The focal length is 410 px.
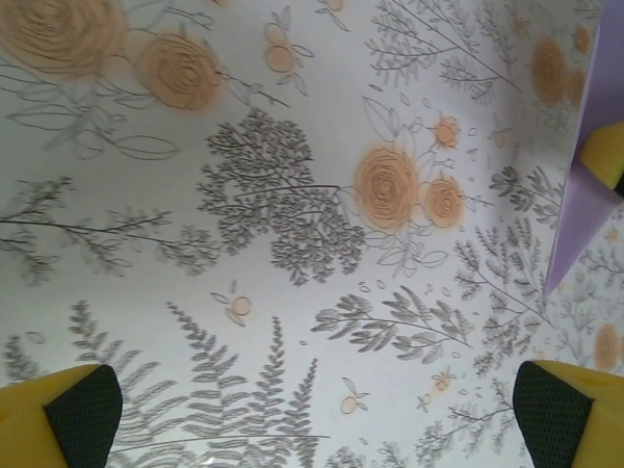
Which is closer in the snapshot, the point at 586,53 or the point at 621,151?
the point at 621,151

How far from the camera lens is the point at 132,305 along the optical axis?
0.14m

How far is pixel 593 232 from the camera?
0.693 ft

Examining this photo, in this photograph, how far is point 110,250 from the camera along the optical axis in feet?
0.44

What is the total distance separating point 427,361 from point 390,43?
165mm

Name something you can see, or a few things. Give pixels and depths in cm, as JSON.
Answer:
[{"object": "plane", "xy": [593, 190], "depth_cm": 20.6}]

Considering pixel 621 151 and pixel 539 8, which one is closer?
pixel 621 151

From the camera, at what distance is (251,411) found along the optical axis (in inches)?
6.36

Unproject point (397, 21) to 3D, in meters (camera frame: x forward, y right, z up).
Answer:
(0.203, 0.043, 0.107)

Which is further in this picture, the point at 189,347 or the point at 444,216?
the point at 444,216

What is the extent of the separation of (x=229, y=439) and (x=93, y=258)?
86 millimetres

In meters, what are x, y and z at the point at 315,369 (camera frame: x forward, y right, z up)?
(0.178, 0.002, -0.060)

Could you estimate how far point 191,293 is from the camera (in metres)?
0.15

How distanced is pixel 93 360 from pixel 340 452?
0.12 metres

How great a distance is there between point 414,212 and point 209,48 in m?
0.12

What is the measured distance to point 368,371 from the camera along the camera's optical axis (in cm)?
19.4

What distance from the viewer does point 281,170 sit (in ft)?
0.55

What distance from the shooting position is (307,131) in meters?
0.17
